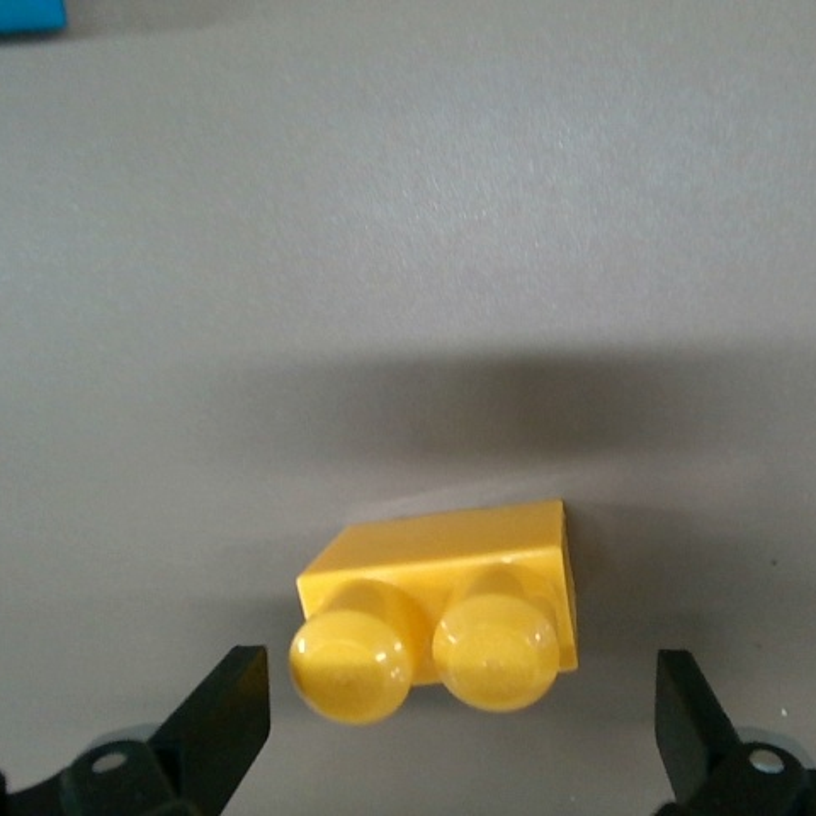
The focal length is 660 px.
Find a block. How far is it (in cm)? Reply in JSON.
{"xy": [454, 599], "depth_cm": 15.3}
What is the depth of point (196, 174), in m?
0.175
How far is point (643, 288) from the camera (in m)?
0.173
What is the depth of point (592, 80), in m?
0.165
